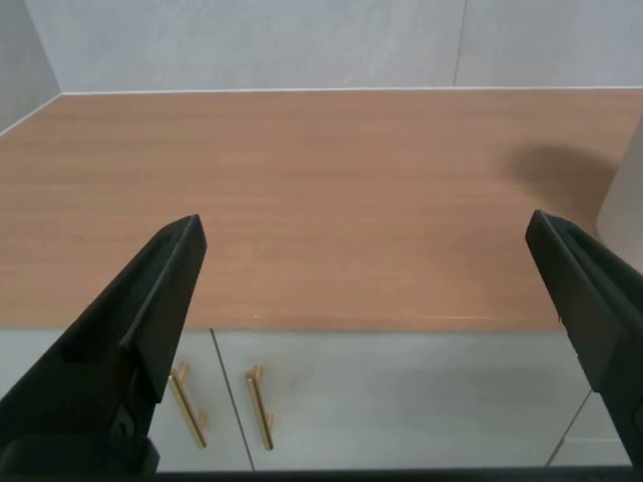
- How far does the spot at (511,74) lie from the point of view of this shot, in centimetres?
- 83.9 cm
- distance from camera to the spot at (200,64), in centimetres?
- 84.5 cm
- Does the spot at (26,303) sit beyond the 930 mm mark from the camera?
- No
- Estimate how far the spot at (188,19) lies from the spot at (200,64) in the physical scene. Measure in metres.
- 0.081 m
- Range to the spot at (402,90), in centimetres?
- 85.6 cm
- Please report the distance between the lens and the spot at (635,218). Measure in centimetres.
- 40.8 cm
